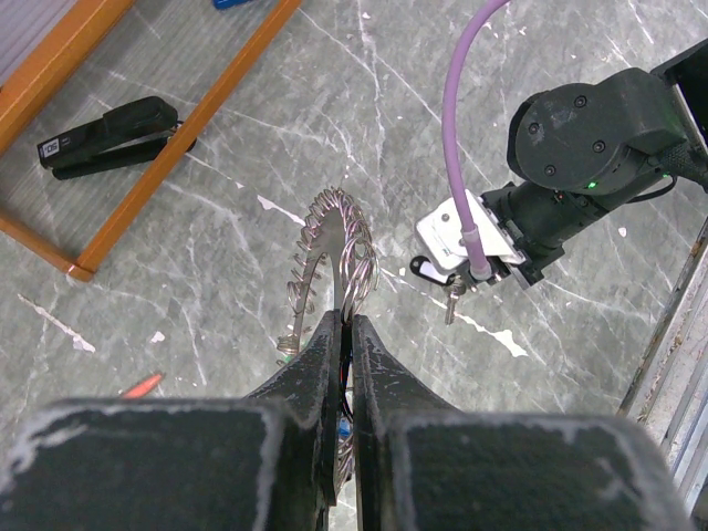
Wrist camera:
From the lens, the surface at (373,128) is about 19.2 inches away.
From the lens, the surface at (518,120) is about 10.6 inches away.
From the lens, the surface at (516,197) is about 13.2 inches away.
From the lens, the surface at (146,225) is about 18.3 inches away.
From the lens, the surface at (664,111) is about 8.7 inches away.
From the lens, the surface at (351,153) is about 19.0 inches away.
